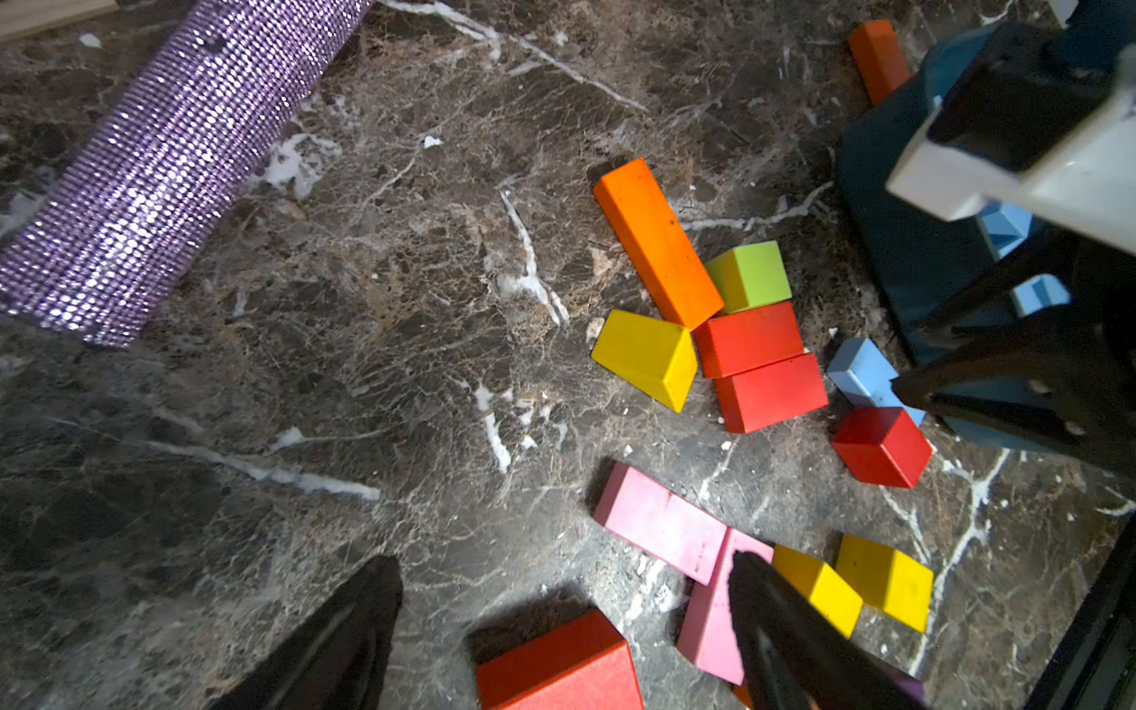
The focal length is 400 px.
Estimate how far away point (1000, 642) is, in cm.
25.4
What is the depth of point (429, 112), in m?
0.198
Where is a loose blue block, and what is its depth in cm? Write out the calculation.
Location: (859, 372)
Opposite edges: (854, 405), (896, 371)
Size in pixels = √((896 - 854)² + (405 - 371)²) = 54 px
Actual size ≈ 3.2 cm
Distance = focal length · actual size / size in pixels = 400 · 3.2 / 54 = 23.7 cm
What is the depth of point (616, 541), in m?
0.192
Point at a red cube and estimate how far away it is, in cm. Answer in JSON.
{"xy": [881, 445], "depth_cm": 21.1}
